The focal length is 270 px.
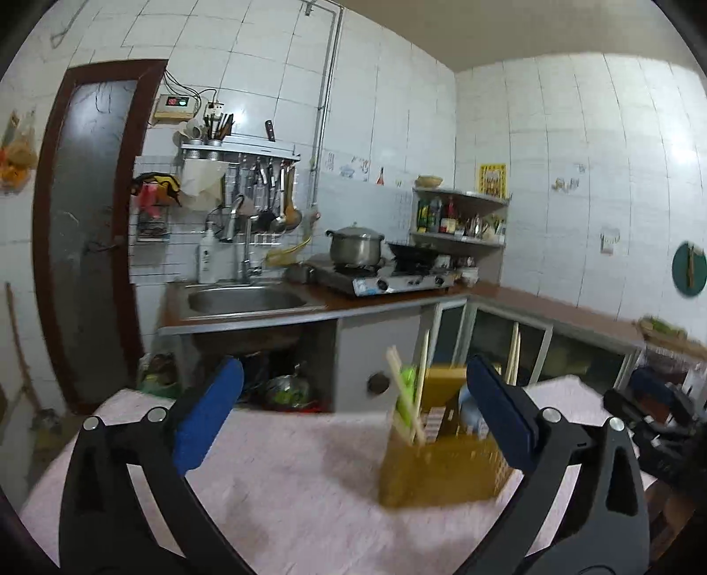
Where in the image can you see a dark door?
[84,230]

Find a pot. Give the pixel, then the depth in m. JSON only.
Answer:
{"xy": [356, 248], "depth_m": 1.215}

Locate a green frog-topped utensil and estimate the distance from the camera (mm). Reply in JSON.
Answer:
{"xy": [407, 389], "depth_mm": 264}

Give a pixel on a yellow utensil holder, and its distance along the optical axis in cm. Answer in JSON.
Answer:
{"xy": [442, 465], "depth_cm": 21.7}

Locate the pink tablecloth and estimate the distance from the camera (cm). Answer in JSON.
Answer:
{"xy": [287, 496], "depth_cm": 24.4}

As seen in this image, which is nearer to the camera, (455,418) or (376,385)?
(455,418)

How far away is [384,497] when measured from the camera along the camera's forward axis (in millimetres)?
240

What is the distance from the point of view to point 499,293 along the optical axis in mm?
1563

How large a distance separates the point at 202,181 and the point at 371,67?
139.8cm

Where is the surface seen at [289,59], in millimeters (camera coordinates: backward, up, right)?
(-1138, 1265, -365)

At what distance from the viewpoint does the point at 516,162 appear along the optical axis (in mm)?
1673

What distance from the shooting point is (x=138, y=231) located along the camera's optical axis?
0.823 meters

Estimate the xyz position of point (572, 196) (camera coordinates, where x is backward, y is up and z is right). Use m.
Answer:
(-1.352, 0.586, 1.505)

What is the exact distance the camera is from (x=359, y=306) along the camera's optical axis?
1045 millimetres

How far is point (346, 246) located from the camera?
121.6 cm

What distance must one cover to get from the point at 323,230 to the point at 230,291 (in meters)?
0.666

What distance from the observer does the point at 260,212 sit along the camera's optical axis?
119.0 cm

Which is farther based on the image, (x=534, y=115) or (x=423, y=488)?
(x=534, y=115)

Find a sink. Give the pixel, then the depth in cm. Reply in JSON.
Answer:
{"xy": [245, 301], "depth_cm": 99.4}

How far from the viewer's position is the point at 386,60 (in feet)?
4.952

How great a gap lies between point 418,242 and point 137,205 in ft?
5.946

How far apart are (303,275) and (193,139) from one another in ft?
2.810

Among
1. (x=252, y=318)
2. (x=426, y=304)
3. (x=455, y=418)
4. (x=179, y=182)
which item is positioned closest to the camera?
(x=455, y=418)
